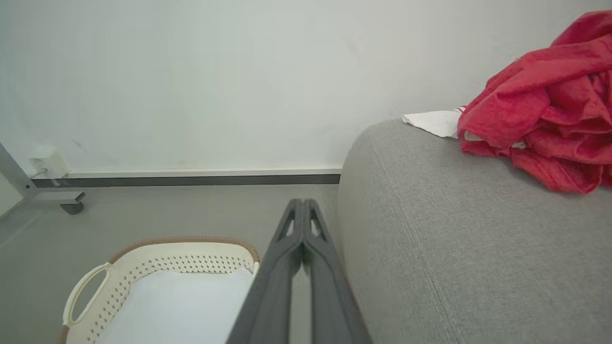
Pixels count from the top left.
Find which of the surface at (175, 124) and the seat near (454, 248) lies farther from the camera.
I think the surface at (175, 124).
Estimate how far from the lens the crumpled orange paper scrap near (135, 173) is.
This photo doesn't show any crumpled orange paper scrap.
